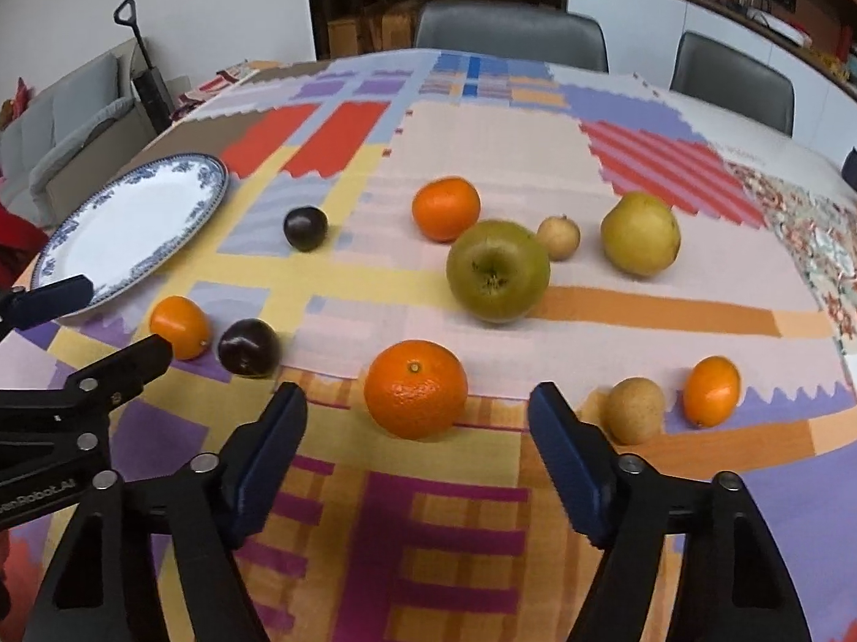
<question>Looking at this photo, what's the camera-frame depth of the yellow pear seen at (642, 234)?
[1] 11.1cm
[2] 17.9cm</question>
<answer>2</answer>
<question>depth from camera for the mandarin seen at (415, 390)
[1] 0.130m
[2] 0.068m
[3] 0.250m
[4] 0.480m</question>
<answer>1</answer>
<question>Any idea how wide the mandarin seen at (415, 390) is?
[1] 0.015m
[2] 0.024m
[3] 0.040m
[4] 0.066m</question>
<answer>3</answer>
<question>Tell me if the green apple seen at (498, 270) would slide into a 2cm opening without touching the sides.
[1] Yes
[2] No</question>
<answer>2</answer>
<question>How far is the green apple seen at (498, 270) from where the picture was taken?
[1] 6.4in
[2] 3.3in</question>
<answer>1</answer>
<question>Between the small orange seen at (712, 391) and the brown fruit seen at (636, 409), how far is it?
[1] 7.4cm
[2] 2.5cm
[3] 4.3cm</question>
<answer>3</answer>
